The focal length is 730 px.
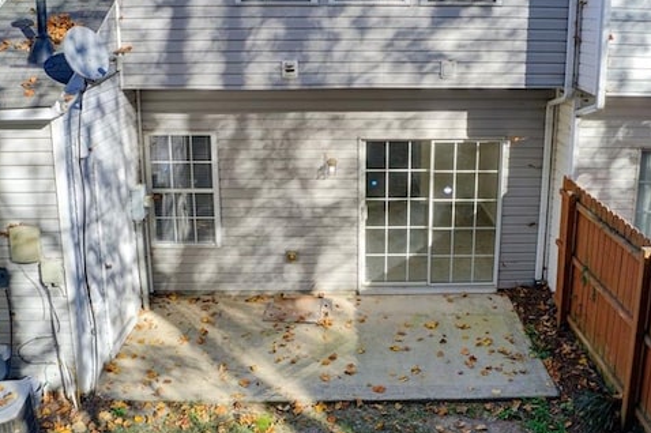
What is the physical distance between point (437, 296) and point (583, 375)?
2764 millimetres

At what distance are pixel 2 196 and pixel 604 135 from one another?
7048 millimetres

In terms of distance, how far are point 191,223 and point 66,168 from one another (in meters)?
3.02

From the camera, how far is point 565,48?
890 centimetres

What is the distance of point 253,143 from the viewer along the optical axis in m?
9.95

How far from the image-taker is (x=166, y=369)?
8462 millimetres

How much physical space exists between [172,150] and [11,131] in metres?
2.97

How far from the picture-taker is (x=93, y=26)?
26.5 ft

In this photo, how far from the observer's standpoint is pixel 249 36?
29.3 feet

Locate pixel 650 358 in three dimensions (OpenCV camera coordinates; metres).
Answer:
(2.96, 1.30, 6.53)

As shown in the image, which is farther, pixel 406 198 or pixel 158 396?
pixel 406 198

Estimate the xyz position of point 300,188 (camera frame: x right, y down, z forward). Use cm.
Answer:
(-35, -39, 1009)

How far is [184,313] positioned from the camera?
9.91 metres

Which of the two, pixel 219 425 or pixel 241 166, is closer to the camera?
pixel 219 425

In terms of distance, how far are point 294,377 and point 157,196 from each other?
139 inches

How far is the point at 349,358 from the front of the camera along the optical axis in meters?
8.62

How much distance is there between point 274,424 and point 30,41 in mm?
4726

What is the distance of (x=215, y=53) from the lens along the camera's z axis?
9.02m

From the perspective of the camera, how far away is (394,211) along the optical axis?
33.4ft

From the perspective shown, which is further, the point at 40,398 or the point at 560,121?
the point at 560,121

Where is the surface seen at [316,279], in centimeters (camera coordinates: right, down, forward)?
(-12, 90, 1041)
